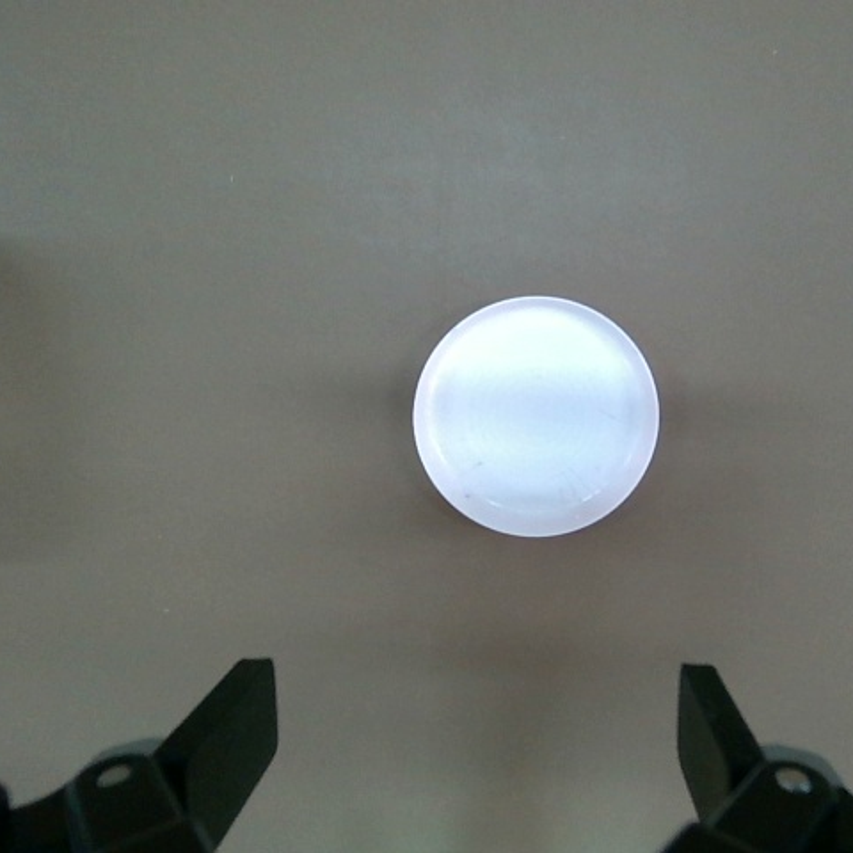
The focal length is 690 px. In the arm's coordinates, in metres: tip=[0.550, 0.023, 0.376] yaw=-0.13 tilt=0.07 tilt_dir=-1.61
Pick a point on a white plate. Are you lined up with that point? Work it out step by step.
White plate: at (534, 400)
Going straight down, the gripper lands at: (506, 417)
Offset right in the image: about 0.021 m
Offset up in the image: about 0.013 m
Image right, in the arm's axes = (cos(yaw), sin(yaw)) = (cos(-0.13), sin(-0.13)) = (0.992, -0.130)
Image up, in the arm's axes = (-sin(yaw), cos(yaw)) = (0.130, 0.992)
Move = offset right * image right + offset up * image up = 0.021 * (0.992, -0.130) + 0.013 * (0.130, 0.992) = (0.023, 0.010) m
Target = tip + move = (0.550, 0.023) + (0.023, 0.010) = (0.573, 0.033) m
Distance to move = sqrt(0.023^2 + 0.010^2) = 0.025 m
Lined up (within 0.02 m)? 0.025 >= 0.02, so no
